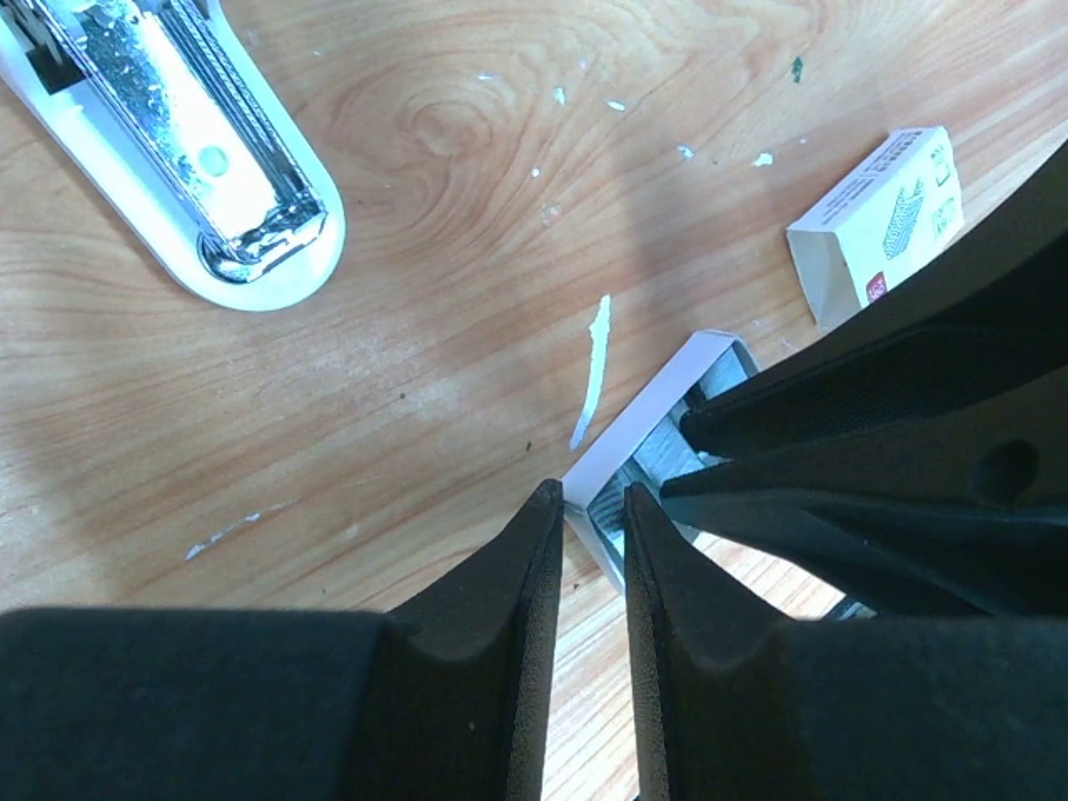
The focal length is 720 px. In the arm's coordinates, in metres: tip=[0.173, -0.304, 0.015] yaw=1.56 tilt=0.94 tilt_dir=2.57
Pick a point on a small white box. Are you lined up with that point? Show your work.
Small white box: at (883, 224)
Spot straight below the gripper: (590, 497)
Error right in the picture ≈ 0.084 m
Error up in the picture ≈ 0.062 m
Picture right, in the arm's axes = (cos(yaw), sin(yaw)) = (cos(1.56), sin(1.56)) = (0.011, 1.000)
Picture up, in the arm's axes = (-sin(yaw), cos(yaw)) = (-1.000, 0.011)
Move = error right × picture right + error up × picture up = 0.084 × (0.011, 1.000) + 0.062 × (-1.000, 0.011) = (-0.061, 0.085) m
Target = tip + move = (0.173, -0.304) + (-0.061, 0.085) = (0.112, -0.219) m
Length of the move = √((-0.061)² + 0.085²) = 0.105 m
Lined up (within 0.02 m)? 0.105 ≥ 0.02, so no
